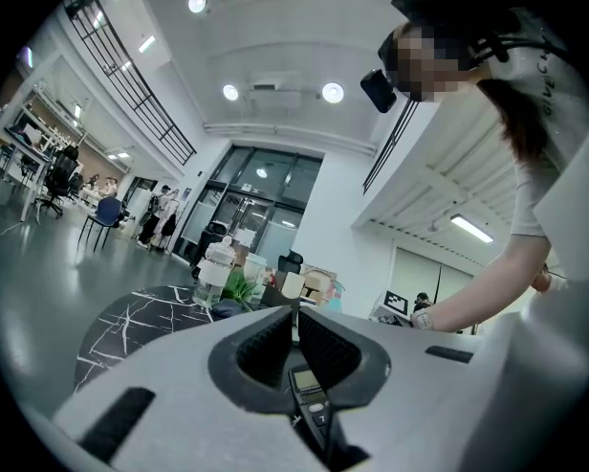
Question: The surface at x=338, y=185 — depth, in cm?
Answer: Approximately 344.9 centimeters.

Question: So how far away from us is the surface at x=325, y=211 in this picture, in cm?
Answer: That's 333.7 centimeters.

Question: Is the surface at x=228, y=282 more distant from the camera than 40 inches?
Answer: No

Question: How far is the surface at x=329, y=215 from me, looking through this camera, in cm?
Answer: I'd estimate 330.6 centimeters.

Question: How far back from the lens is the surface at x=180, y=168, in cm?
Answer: 357.8 centimeters.

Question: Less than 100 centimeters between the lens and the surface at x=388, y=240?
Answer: No

